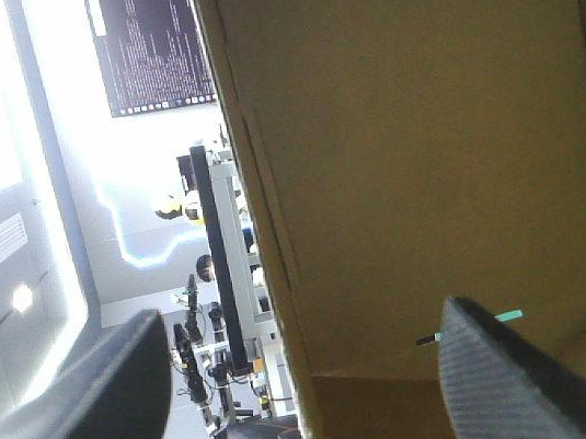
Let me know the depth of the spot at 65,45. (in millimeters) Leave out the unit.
4564

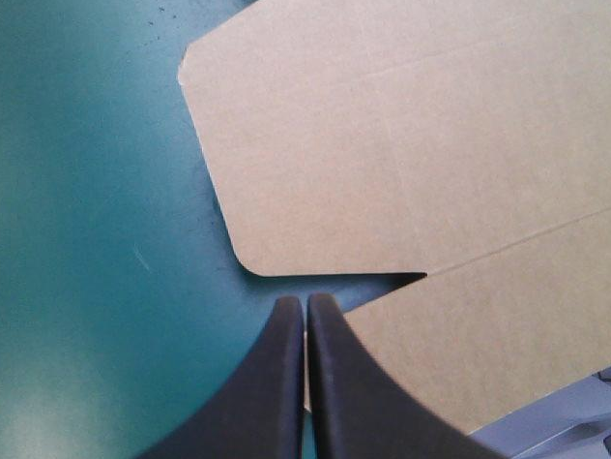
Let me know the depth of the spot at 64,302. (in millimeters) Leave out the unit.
286

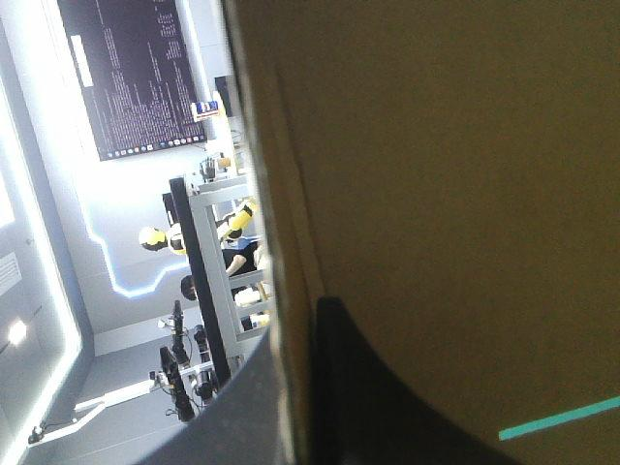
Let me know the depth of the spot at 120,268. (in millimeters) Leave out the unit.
4718

